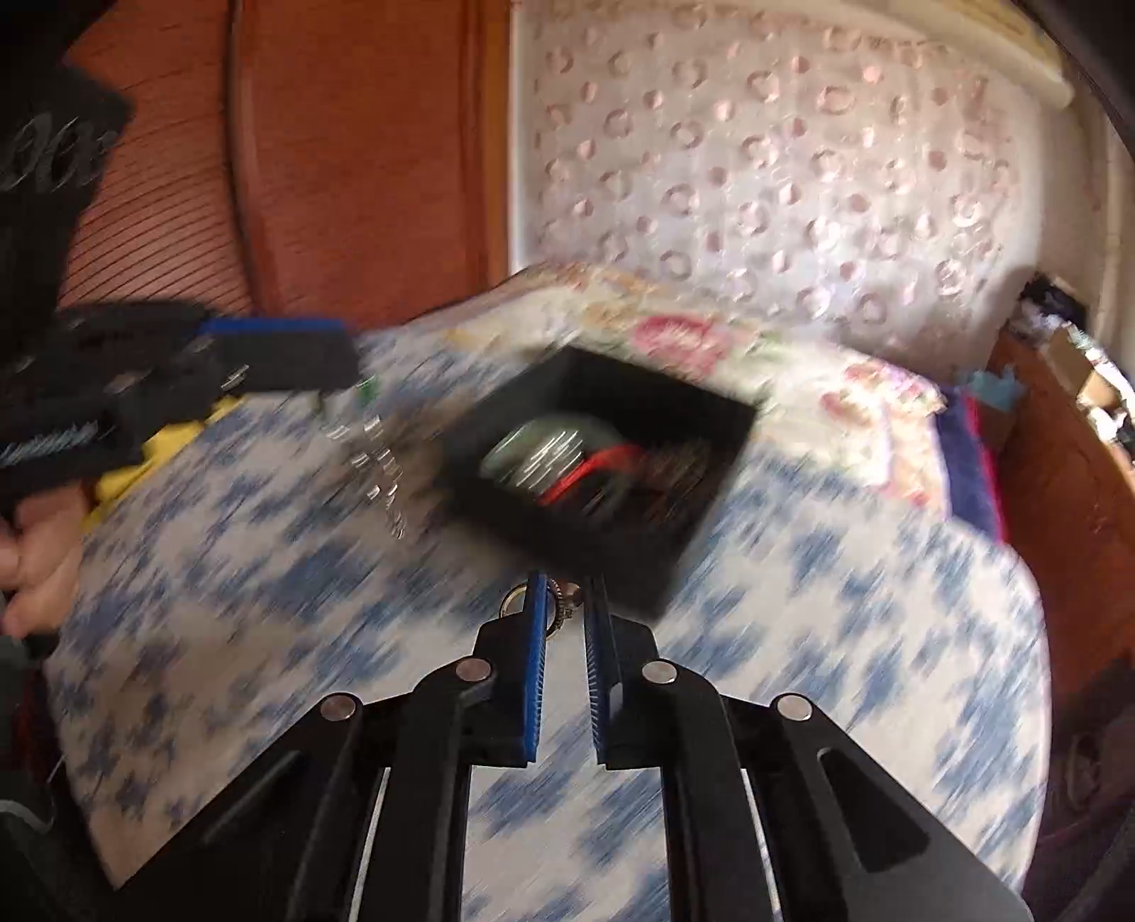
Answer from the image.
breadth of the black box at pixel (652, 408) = 13.1 cm
